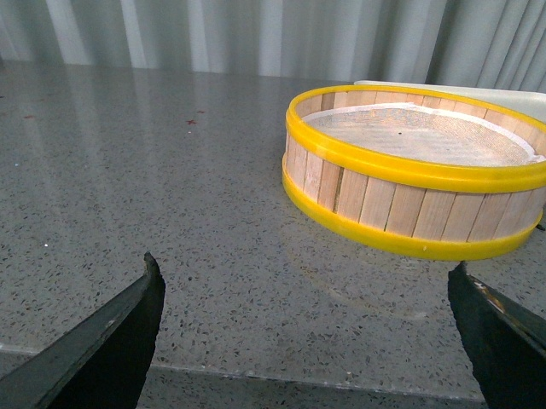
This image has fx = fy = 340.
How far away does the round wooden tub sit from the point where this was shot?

~212 mm

